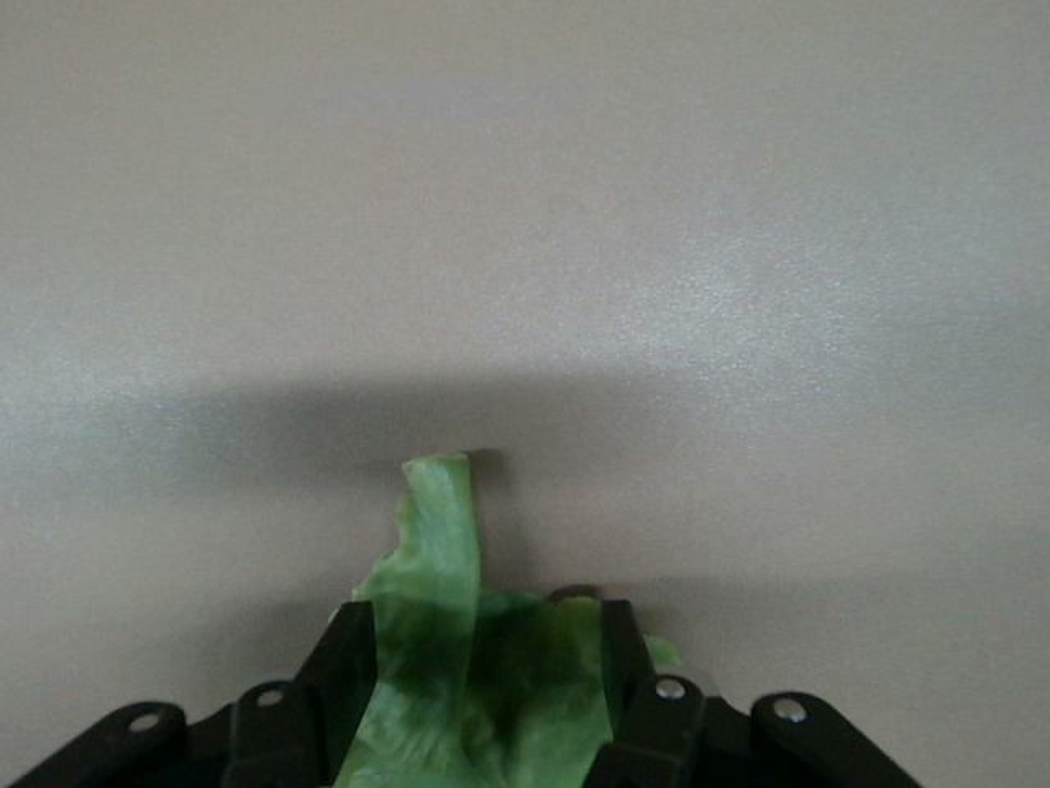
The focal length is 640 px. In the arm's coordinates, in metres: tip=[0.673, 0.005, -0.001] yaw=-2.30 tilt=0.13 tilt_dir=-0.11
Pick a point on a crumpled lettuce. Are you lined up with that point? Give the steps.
Crumpled lettuce: at (435, 544)
Spot straight below the gripper: (486, 627)
Gap right in the image: about -0.011 m
Gap up in the image: about 0.024 m
Image right, in the arm's axes = (cos(yaw), sin(yaw)) = (cos(-2.30), sin(-2.30)) = (-0.666, -0.746)
Image up, in the arm's axes = (-sin(yaw), cos(yaw)) = (0.746, -0.666)
Move = gap right * image right + gap up * image up = -0.011 * (-0.666, -0.746) + 0.024 * (0.746, -0.666) = (0.025, -0.008) m
New position = tip + move = (0.673, 0.005) + (0.025, -0.008) = (0.698, -0.003) m
Distance to move = sqrt(0.025^2 + (-0.008)^2) = 0.026 m
Lined up (within 0.02 m)? 0.026 >= 0.02, so no
